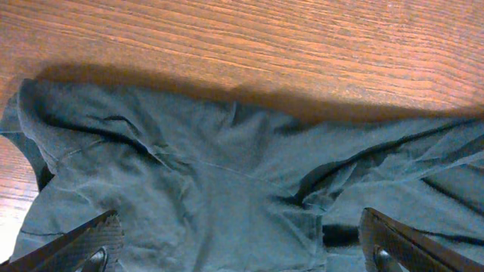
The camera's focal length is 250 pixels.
- The cloth at (x=227, y=174), left of the hand or right of it? Tell me briefly.
- Left, judging by the image.
- Along the gripper's forward direction, how far do the fingertips have left to the cloth at (x=227, y=174)? Tell me briefly.
- I'd say 11 centimeters.
